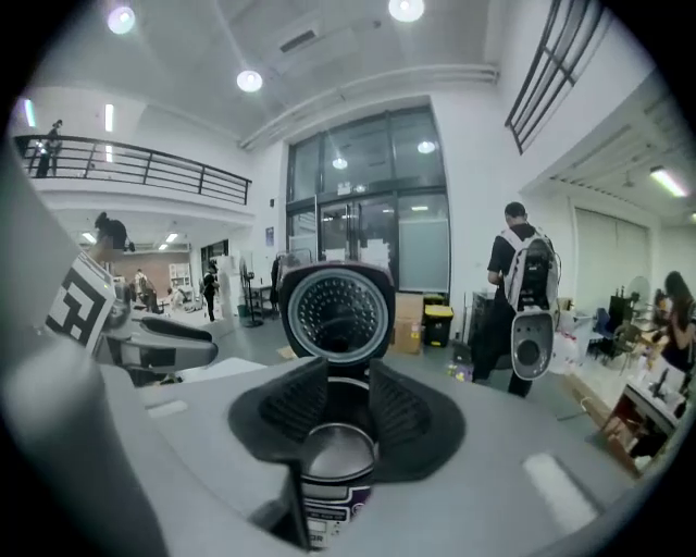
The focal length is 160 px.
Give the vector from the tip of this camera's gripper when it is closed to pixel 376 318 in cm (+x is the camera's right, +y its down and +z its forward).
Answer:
(6.7, 3.4, 25.3)

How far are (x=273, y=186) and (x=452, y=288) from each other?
14.404ft

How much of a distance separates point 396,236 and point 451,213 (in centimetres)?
99.6

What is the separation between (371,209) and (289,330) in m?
3.013

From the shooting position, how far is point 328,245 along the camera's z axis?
11.083ft

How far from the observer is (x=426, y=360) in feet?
6.046

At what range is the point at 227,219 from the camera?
320.2 cm

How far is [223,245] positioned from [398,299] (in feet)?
19.176

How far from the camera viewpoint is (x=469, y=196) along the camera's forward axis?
2.024 meters

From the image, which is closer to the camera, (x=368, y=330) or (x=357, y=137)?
(x=368, y=330)

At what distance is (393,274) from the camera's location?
2.898 meters

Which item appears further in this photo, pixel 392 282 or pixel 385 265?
pixel 385 265

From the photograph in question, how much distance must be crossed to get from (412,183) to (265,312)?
425.4 cm

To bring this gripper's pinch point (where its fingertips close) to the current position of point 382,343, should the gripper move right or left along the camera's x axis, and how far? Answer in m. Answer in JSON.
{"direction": "right", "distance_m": 0.081}

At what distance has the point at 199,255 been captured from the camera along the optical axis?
5.443 meters

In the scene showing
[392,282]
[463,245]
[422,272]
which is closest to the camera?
[392,282]

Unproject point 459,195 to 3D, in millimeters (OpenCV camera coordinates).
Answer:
(1677, -1292, 2089)

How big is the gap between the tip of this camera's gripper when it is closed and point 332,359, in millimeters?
313

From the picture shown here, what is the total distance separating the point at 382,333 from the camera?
0.361 metres

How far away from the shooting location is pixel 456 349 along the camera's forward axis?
1.900 meters

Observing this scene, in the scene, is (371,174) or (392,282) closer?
(392,282)

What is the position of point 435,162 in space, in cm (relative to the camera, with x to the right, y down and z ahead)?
(156.2, -213.8, 243.7)

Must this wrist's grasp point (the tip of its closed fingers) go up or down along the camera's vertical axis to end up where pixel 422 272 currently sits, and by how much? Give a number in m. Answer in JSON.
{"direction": "up", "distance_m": 0.171}

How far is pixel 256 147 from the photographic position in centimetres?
350.5

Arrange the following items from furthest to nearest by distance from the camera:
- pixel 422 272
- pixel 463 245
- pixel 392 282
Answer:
1. pixel 422 272
2. pixel 463 245
3. pixel 392 282

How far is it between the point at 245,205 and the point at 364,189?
324.8 centimetres

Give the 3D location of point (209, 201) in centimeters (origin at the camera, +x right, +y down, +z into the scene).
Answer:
(-299.3, -164.8, 266.1)
